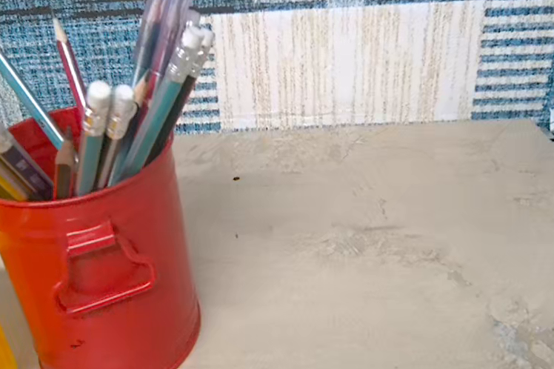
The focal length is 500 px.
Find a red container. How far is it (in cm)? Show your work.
Pixel: (93, 254)
Opposite edges: (19, 298), (189, 262)
Span in the image = sqrt((189 - 19)^2 + (298 - 262)^2) = 174 px
Real span ≈ 8.1 cm
Distance from the camera = focal length * real span / span in the image = 500 * 8.1 / 174 = 23.3 cm
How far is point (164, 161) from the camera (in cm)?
23.0
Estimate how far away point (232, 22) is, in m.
0.489
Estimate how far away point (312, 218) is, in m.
0.377
